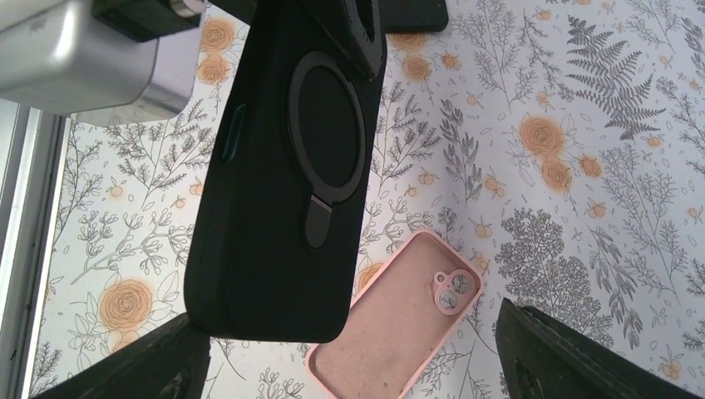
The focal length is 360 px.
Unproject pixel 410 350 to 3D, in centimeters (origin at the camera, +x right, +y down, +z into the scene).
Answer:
(4.5, 11.8, 28.5)

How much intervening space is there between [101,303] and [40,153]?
14.4cm

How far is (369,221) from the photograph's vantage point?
0.315 metres

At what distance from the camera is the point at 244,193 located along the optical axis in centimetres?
9.8

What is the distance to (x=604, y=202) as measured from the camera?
34.1 centimetres

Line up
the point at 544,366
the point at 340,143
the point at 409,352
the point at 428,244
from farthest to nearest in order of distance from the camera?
the point at 428,244, the point at 409,352, the point at 340,143, the point at 544,366

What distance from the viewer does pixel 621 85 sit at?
381 mm

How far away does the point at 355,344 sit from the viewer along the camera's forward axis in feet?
0.931

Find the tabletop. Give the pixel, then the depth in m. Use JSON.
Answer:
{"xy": [583, 207], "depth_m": 0.337}

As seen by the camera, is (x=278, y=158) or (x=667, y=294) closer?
(x=278, y=158)

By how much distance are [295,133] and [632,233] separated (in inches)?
14.20

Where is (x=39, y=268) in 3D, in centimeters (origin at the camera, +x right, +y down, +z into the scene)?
(-25.1, 5.2, 28.2)

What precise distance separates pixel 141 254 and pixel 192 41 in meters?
0.271

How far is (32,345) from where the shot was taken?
267 mm

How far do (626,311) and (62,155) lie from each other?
0.513m

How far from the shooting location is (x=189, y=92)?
74mm

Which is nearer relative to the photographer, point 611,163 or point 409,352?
point 409,352

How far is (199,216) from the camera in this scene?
0.097 meters
